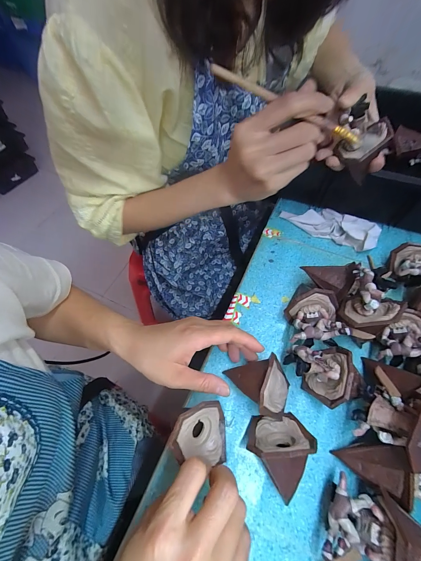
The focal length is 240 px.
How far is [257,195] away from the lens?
0.259m

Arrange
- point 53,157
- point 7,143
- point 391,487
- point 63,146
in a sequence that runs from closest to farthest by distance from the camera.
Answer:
point 391,487 → point 63,146 → point 53,157 → point 7,143

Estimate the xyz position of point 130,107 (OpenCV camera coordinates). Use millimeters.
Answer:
(-79, -172, 239)

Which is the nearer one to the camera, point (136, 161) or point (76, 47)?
point (76, 47)

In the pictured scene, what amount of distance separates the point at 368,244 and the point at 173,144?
331 millimetres

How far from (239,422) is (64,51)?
0.392m

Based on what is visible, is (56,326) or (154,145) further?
(56,326)

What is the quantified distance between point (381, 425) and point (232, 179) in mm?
284

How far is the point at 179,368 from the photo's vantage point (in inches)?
9.71

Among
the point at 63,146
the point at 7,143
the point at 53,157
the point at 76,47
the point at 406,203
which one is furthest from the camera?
the point at 7,143

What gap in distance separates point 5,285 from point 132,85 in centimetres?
21.4

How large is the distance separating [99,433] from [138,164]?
0.389 meters

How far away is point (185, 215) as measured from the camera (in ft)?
1.097

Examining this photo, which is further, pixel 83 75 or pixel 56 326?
pixel 56 326

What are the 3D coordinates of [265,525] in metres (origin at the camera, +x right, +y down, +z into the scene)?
(0.053, 0.234, 0.230)

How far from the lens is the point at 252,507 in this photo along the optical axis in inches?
9.29

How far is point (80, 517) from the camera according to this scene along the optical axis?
298mm

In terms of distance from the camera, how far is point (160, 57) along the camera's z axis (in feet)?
0.771

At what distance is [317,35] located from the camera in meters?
0.418

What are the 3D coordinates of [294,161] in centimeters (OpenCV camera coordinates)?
(7.8, -11.0, 22.3)

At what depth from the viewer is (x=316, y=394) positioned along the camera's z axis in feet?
0.902

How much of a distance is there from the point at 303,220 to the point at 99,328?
0.362 meters

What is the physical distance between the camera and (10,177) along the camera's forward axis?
1.577 m
